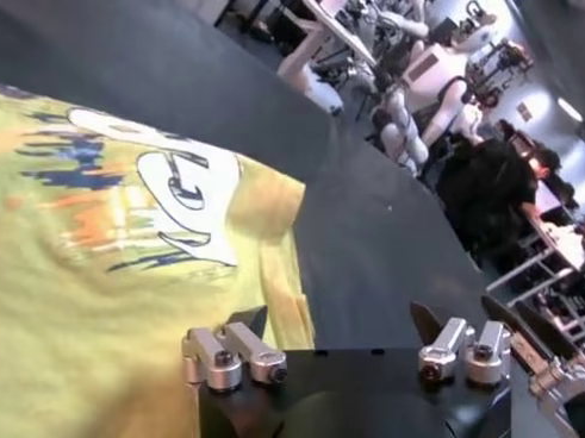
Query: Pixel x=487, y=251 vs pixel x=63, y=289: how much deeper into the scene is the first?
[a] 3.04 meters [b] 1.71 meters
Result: a
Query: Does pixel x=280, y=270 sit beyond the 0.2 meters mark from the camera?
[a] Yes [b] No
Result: a
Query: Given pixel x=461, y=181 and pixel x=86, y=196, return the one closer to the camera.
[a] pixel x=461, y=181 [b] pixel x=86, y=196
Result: b
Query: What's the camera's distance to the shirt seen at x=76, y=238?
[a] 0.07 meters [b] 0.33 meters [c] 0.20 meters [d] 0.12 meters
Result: c
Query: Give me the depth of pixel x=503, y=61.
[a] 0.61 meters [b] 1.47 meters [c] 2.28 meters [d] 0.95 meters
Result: c
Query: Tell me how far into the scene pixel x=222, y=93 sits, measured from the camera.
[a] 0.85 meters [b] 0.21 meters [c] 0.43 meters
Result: c
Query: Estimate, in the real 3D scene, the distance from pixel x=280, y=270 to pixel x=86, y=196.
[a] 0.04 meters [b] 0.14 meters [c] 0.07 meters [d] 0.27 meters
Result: b
